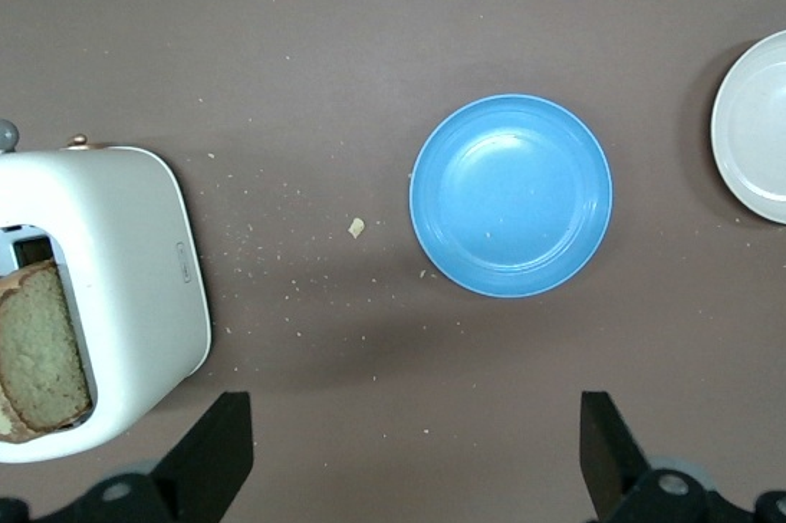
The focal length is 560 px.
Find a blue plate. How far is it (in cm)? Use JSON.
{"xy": [510, 194], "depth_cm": 55.5}
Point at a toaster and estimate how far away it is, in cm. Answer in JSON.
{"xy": [118, 286], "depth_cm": 40.3}
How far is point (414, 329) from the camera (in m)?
0.568
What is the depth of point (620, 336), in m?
0.582
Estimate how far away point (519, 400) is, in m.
0.581
